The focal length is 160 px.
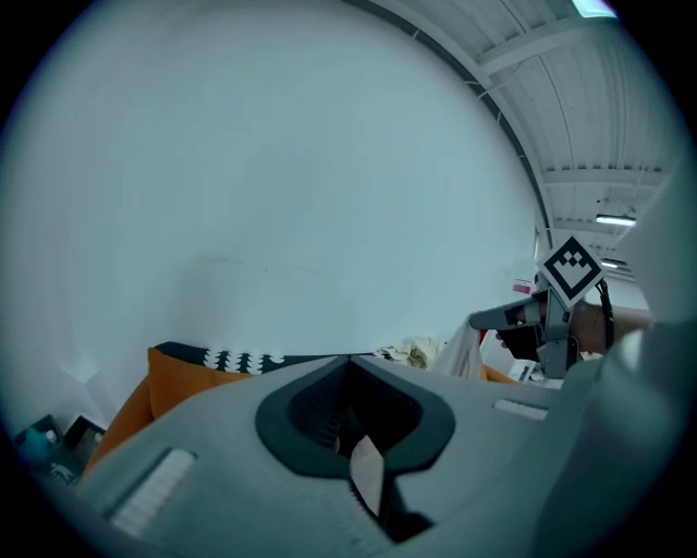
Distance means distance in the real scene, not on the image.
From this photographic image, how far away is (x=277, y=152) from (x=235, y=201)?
0.632ft

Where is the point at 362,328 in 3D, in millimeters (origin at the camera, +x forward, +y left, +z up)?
(623, -56, -201)

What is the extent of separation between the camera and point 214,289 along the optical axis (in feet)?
1.316

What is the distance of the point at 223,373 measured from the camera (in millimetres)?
346

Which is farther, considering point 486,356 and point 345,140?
point 486,356

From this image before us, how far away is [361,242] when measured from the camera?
1.829 ft

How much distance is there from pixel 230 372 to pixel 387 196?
77.3 centimetres

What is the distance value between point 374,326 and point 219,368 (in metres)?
0.559

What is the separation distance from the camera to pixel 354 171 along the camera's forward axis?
502mm

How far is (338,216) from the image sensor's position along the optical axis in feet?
1.673

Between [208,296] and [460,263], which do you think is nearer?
[208,296]

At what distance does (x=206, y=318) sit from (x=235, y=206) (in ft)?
1.130

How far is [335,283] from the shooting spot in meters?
0.548

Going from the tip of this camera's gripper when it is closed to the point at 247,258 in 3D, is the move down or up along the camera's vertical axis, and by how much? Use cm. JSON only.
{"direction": "up", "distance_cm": 10.6}

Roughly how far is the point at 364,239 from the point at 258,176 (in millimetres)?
389

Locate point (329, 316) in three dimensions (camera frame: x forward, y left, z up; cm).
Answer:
(55.9, 6.3, -13.7)

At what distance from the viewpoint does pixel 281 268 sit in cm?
47.2

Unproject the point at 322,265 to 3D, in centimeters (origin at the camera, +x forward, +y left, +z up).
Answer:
(52.0, 7.9, 3.8)

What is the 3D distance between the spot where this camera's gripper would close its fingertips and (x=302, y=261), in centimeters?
42.2

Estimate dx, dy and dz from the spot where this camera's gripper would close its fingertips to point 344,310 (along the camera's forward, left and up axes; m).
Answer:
(0.467, 0.018, -0.064)

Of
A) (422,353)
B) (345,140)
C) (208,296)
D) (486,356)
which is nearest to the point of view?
(208,296)

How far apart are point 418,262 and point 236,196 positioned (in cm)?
70.5

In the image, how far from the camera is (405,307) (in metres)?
0.698

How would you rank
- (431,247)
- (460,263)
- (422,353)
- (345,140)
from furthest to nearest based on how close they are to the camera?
1. (460,263)
2. (431,247)
3. (422,353)
4. (345,140)

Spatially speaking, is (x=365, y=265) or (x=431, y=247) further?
(x=431, y=247)

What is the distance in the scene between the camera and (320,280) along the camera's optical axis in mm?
526

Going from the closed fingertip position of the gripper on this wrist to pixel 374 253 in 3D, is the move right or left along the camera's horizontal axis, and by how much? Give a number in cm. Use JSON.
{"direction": "right", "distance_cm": 8.7}
